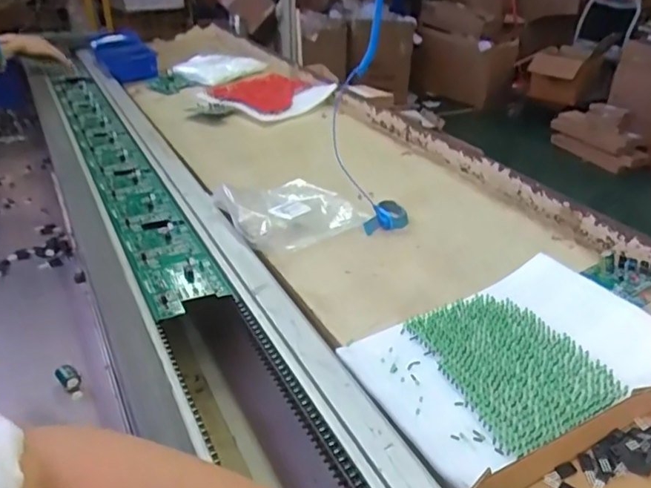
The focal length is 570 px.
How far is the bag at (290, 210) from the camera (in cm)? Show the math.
Edges: (233, 225), (367, 213)
Real size ≈ 20.4 cm
Size in the image = √((367 - 233)² + (225 - 213)²) = 135 px
Depth = focal length × real size / size in the image = 570 × 20.4 / 135 = 86.1 cm
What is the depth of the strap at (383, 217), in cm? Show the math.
Edges: (363, 223), (407, 214)
Real size ≈ 6.8 cm
Size in the image = √((407 - 363)² + (223 - 214)²) = 45 px
Depth = focal length × real size / size in the image = 570 × 6.8 / 45 = 86.1 cm
